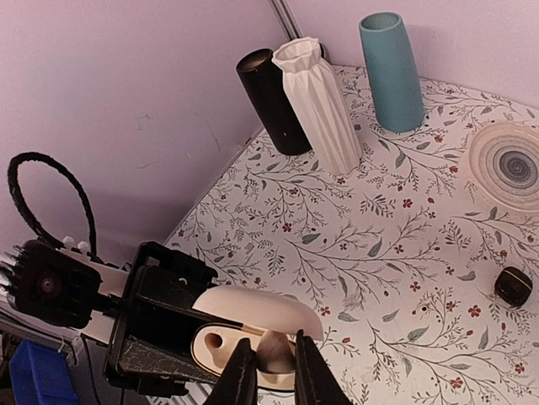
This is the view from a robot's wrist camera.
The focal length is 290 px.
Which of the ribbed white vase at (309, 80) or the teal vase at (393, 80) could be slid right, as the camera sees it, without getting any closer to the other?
The teal vase
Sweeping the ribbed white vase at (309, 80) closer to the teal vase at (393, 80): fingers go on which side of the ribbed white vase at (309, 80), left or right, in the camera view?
Left
